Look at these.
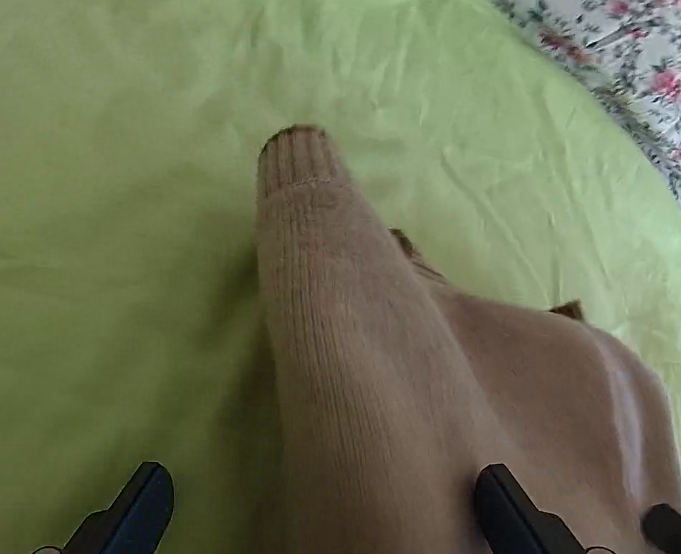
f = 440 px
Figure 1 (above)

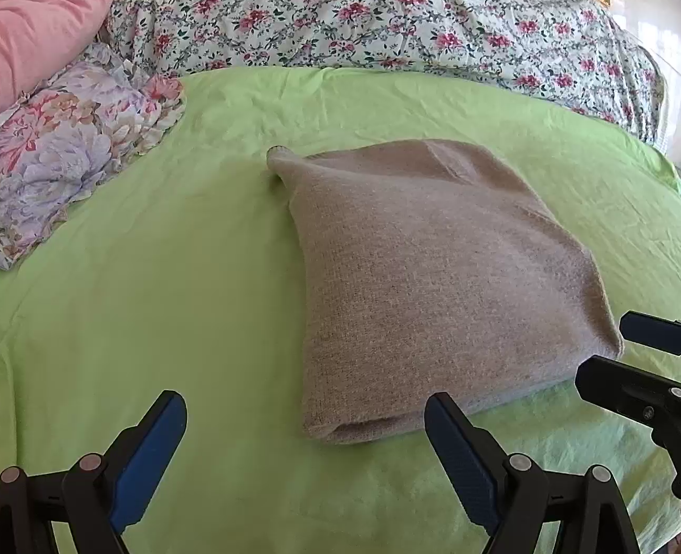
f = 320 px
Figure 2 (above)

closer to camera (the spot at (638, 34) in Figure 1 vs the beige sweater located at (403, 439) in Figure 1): The beige sweater located at (403, 439) in Figure 1.
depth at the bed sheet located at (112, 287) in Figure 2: 0.23 m.
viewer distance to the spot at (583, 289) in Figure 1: 0.30 m.
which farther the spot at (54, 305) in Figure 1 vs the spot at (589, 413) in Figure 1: The spot at (589, 413) in Figure 1.
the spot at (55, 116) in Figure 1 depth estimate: 0.14 m.
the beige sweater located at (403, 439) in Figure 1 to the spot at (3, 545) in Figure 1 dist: 0.11 m.
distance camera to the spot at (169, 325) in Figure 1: 0.13 m.
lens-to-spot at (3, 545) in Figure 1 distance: 0.07 m.
